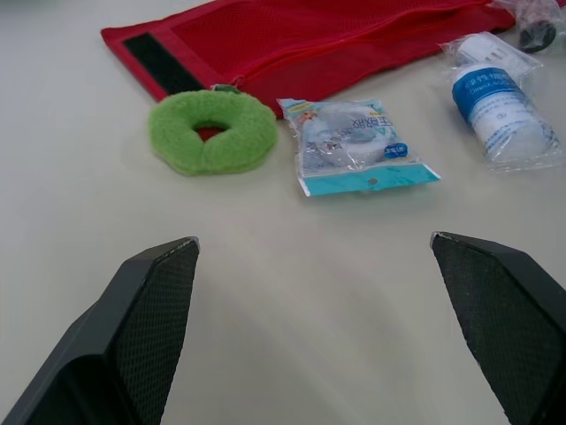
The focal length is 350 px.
The depth of the spot at 156,330 is 70mm.
From the lens, the spot at 179,88 is about 230mm away.
Ranking the spot at 217,166 and the spot at 453,302 by depth, the farther comes out as the spot at 217,166.
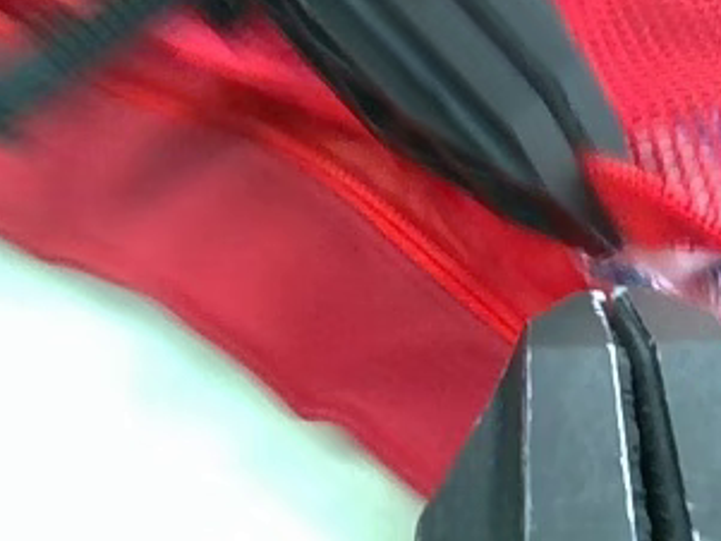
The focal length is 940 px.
The depth of the spot at 441,271 is 157mm.
From the lens, the spot at 458,20 is about 146mm away.
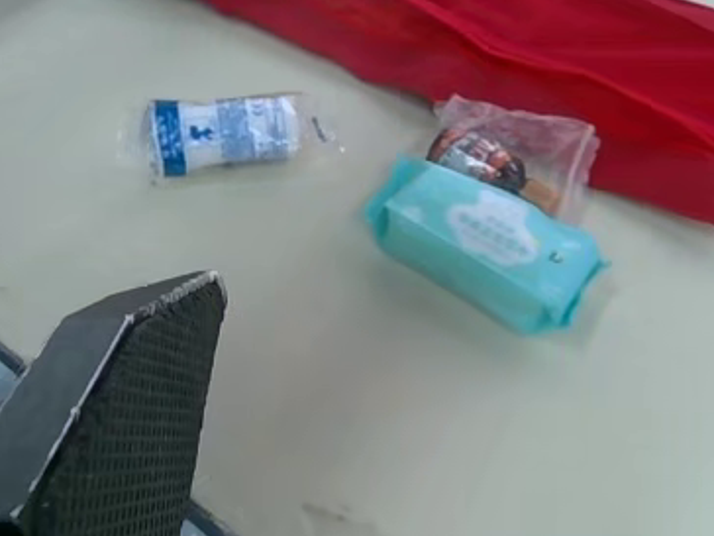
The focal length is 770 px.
The depth of the spot at 28,321 is 304mm.
From the lens, the spot at 75,375 is about 70mm away.
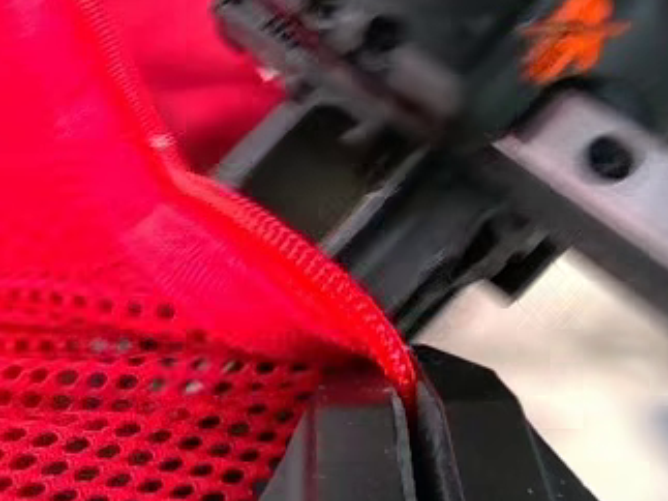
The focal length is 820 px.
The depth of the spot at 658,448 is 139mm.
From the lens, the spot at 365,92 is about 99mm away.
